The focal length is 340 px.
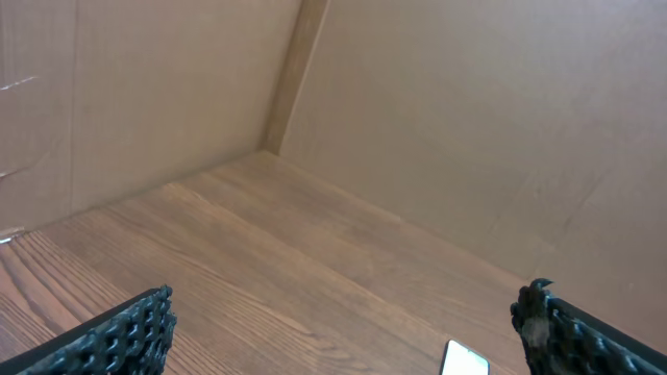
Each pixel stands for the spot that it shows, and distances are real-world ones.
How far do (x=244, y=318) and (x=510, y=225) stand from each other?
0.720 meters

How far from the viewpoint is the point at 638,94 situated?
726mm

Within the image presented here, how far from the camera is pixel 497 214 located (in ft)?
2.955

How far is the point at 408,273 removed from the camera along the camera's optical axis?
762 mm

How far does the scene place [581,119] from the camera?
774 mm

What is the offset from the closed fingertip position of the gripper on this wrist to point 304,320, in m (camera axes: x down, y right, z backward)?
(0.183, -0.048, -0.459)

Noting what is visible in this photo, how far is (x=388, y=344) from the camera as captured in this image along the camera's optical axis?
56.7cm

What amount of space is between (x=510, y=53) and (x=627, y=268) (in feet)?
1.967

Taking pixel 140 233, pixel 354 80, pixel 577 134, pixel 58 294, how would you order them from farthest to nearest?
1. pixel 354 80
2. pixel 577 134
3. pixel 140 233
4. pixel 58 294

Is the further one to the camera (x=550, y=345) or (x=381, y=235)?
(x=381, y=235)

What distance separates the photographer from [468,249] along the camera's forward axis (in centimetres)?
95.4

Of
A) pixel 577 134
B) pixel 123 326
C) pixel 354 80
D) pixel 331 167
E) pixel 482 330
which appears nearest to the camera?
pixel 123 326

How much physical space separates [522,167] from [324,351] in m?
0.664

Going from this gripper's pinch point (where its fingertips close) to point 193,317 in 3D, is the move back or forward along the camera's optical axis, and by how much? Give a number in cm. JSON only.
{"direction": "forward", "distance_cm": 39.7}

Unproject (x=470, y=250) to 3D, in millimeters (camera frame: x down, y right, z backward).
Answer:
(176, 384, -953)

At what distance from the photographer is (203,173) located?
0.852 meters

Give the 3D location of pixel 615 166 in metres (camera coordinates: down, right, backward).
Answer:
(-0.051, 0.651, -0.776)

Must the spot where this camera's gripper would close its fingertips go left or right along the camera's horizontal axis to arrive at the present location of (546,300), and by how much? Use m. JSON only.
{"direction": "right", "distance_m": 0.054}

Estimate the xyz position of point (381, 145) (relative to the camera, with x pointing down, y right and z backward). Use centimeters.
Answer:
(-12.2, 13.5, -96.5)

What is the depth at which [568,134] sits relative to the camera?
79.2 centimetres

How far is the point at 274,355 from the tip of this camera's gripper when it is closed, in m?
0.446

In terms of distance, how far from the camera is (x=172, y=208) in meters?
0.689

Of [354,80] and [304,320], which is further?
[354,80]

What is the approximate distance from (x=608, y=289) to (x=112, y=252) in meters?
1.112

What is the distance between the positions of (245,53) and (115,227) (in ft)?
1.633

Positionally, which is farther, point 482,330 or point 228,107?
point 228,107

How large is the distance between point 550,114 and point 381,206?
48.8cm
